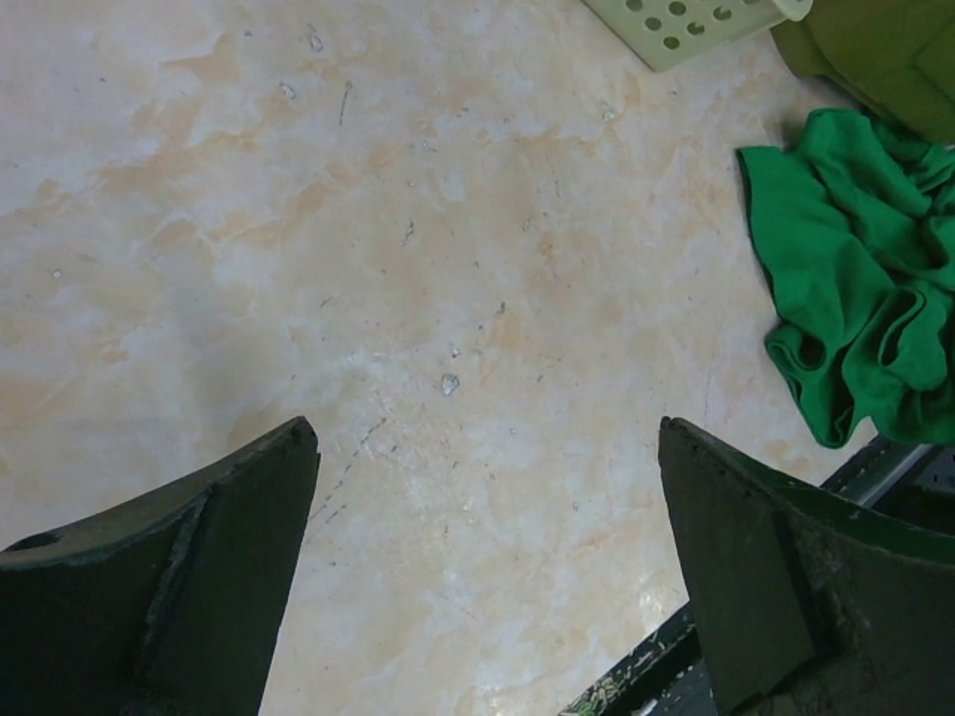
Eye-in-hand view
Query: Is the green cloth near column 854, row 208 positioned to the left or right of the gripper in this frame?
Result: right
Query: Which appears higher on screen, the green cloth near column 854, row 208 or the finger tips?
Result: the green cloth near column 854, row 208
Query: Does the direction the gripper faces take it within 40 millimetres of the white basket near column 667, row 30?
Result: no
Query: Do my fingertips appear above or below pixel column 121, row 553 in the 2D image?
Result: above
